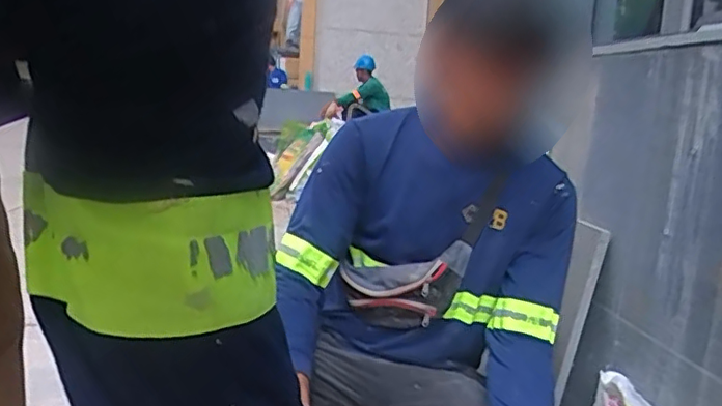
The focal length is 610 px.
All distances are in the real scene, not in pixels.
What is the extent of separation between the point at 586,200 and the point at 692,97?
15.42 inches

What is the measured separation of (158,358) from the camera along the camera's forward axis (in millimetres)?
227

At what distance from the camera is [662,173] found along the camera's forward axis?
1.04m

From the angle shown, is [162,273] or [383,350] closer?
[162,273]

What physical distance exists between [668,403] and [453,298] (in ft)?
1.31

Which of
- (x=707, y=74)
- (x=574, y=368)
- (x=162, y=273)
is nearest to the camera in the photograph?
(x=162, y=273)

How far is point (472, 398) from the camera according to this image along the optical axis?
0.96 metres

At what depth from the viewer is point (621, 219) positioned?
1.18 m

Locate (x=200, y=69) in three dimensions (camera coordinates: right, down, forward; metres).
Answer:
(-0.057, -0.048, 0.219)

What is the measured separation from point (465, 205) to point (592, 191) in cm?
46.3

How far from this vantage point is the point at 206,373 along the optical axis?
0.750 ft

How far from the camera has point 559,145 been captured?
1420 mm

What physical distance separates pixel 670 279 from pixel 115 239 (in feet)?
3.33

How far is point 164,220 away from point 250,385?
73 millimetres

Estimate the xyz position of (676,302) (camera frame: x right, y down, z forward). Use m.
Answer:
(0.517, 0.164, 1.004)

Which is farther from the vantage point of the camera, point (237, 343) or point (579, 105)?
point (579, 105)

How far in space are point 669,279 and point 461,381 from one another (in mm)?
392

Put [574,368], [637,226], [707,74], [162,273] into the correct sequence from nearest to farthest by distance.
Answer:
[162,273]
[707,74]
[637,226]
[574,368]

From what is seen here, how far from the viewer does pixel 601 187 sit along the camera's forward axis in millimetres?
1269

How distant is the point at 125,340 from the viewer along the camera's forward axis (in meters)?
0.23

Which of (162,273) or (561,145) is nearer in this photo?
(162,273)

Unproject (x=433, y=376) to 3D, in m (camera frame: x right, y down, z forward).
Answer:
(0.121, 0.292, 1.030)

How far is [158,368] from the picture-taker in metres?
0.23
